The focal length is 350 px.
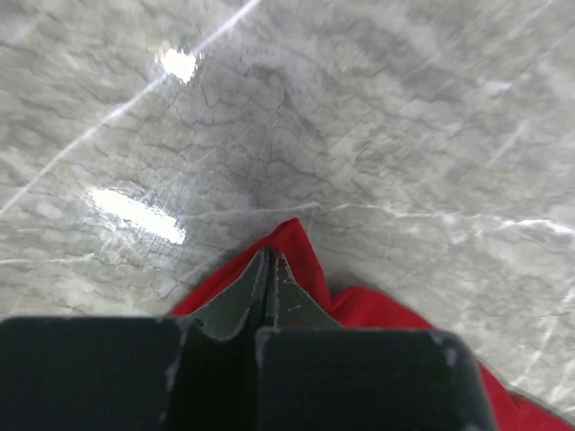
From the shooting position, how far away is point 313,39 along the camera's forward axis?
0.145m

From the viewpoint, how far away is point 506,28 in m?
0.156

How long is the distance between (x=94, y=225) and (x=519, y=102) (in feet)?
0.680

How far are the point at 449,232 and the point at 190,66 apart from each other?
15.0 centimetres

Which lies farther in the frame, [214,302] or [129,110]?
[129,110]

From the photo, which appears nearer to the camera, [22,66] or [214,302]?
[214,302]

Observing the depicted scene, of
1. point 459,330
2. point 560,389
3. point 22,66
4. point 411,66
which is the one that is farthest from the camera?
point 560,389

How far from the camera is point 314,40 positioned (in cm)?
14.5

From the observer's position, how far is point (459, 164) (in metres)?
0.174

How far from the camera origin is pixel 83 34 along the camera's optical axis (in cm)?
13.2

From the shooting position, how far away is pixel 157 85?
14.1cm

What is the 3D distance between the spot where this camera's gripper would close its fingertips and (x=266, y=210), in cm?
2.7

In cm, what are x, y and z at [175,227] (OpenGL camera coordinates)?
(-5.1, -0.5, -16.2)

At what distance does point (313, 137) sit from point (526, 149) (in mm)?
112

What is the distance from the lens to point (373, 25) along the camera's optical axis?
0.481 ft

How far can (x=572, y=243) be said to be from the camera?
202 mm

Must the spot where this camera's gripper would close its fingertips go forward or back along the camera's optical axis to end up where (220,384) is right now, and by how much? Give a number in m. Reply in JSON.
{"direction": "back", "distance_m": 0.096}

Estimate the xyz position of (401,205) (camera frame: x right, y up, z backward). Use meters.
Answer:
(0.058, 0.006, -0.176)

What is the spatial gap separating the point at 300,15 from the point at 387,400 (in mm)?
148

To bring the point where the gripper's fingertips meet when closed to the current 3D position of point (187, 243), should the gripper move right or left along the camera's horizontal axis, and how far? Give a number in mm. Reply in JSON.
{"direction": "left", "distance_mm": 40}

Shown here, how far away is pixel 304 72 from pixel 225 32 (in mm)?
35

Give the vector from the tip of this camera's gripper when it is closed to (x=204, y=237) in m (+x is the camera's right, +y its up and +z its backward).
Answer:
(-0.032, 0.008, -0.016)

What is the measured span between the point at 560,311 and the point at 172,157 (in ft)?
0.805

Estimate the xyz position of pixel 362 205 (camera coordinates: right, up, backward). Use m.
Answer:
(0.037, 0.006, -0.173)

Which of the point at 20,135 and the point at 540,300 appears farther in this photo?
the point at 540,300

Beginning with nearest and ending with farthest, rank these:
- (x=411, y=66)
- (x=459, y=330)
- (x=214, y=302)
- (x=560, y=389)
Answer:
(x=214, y=302), (x=411, y=66), (x=459, y=330), (x=560, y=389)

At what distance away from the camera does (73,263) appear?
0.524 ft
